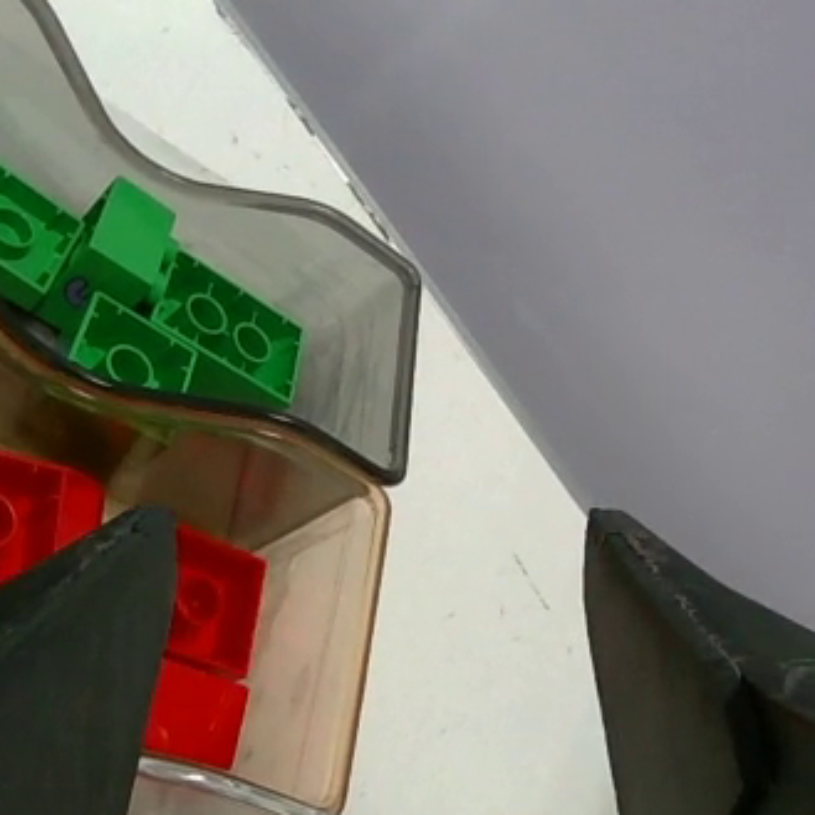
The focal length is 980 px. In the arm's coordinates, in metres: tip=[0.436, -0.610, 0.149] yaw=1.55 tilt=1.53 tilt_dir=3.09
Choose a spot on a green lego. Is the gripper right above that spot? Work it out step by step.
Green lego: at (18, 236)
Spot straight below the gripper: (28, 723)
Error right in the image ≈ -0.040 m
Error up in the image ≈ 0.119 m
Image right, in the arm's axes = (cos(yaw), sin(yaw)) = (cos(1.55), sin(1.55)) = (0.021, 1.000)
Image up, in the arm's axes = (-sin(yaw), cos(yaw)) = (-1.000, 0.021)
Move = error right · image right + error up · image up = -0.040 · (0.021, 1.000) + 0.119 · (-1.000, 0.021) = (-0.120, -0.038) m
Goal = tip + move = (0.436, -0.610) + (-0.120, -0.038) = (0.316, -0.648) m
Distance to move = √((-0.120)² + (-0.038)²) = 0.126 m
Lined up (within 0.02 m)? 0.126 ≥ 0.02, so no
